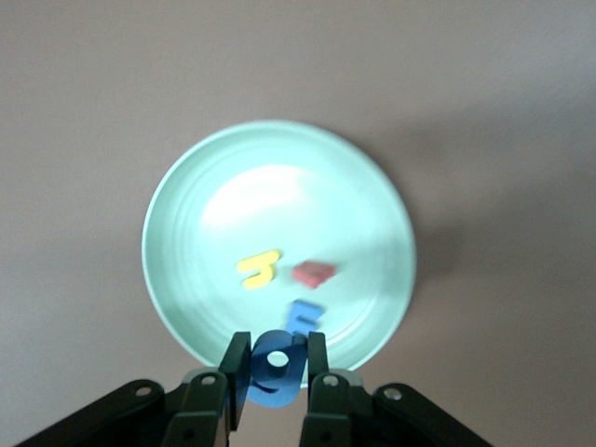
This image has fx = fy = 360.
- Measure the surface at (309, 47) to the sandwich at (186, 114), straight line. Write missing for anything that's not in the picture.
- missing
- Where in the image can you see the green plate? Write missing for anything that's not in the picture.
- (186, 186)
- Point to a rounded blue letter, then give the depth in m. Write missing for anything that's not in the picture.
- (276, 371), 0.150 m
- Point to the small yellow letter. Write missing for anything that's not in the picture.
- (259, 265)
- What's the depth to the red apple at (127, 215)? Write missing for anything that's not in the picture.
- missing
